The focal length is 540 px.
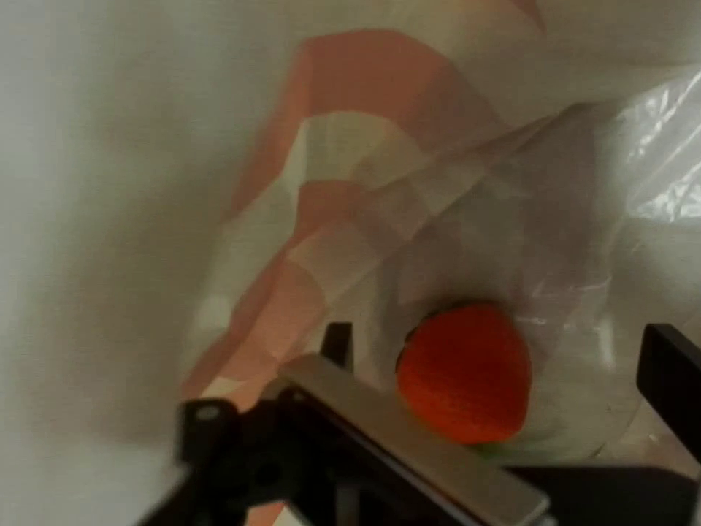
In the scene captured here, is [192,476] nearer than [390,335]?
Yes

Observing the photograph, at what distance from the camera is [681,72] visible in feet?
0.474

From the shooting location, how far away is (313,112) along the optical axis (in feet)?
0.582

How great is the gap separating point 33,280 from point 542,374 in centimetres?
18.2

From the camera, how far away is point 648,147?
0.157 m

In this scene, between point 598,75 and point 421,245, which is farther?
point 421,245

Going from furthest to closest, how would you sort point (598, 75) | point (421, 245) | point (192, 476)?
point (421, 245) > point (598, 75) > point (192, 476)

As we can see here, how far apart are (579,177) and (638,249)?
0.111 feet

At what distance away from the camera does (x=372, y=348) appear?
205 millimetres

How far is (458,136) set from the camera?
0.552 ft

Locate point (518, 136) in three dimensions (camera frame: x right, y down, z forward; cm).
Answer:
(5.4, -4.0, 16.6)

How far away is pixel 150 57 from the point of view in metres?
0.163

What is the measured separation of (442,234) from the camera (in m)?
0.188

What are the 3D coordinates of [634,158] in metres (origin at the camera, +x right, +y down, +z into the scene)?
(0.088, -0.032, 0.159)

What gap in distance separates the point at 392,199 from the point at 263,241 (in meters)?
0.051

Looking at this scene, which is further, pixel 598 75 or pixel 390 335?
pixel 390 335

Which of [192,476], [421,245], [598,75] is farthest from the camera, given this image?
[421,245]

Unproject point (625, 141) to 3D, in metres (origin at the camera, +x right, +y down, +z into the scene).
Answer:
(0.084, -0.037, 0.157)

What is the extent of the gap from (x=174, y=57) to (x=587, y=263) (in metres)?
0.148

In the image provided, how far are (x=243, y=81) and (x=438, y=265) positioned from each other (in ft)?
0.294

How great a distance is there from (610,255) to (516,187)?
1.59 inches

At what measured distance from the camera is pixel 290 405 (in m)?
0.108

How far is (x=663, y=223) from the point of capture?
167 mm
